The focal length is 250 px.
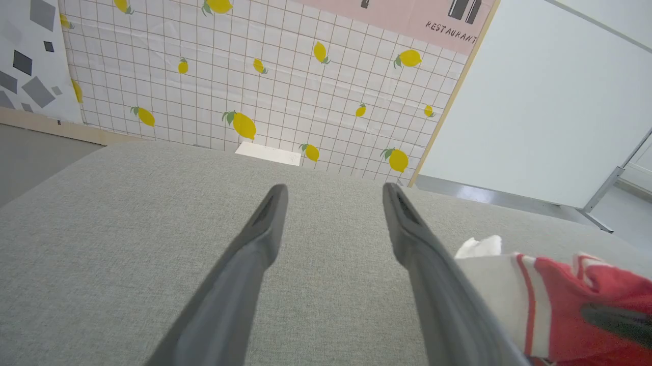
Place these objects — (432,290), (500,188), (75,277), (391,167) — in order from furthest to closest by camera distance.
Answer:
(500,188) → (391,167) → (75,277) → (432,290)

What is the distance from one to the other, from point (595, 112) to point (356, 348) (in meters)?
1.579

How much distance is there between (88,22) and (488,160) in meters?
1.641

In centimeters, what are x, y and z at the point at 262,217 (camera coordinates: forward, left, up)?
(9.1, 2.2, -1.6)

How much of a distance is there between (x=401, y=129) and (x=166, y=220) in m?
0.824

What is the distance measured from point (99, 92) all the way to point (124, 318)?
977mm

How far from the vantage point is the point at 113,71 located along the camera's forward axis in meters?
0.787

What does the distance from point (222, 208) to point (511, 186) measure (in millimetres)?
1490

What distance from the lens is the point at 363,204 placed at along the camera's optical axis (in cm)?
36.5

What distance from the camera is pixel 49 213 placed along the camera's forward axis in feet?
0.781

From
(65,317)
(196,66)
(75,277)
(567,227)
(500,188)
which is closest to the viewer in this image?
(65,317)

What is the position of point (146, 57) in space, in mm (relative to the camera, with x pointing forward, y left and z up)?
(770, 560, 370)

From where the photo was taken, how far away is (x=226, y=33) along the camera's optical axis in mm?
743

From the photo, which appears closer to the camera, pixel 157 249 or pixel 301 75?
pixel 157 249

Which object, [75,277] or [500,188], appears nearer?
[75,277]

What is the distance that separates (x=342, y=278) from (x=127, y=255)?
194mm

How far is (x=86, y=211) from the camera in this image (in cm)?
24.8

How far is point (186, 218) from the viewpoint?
264mm

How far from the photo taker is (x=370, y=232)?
12.10 inches

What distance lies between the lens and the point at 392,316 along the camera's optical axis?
0.217 m

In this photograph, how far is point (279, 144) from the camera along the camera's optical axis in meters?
0.936

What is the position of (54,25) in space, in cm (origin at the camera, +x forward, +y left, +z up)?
(70.2, 82.1, 45.3)

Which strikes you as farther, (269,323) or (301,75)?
(301,75)
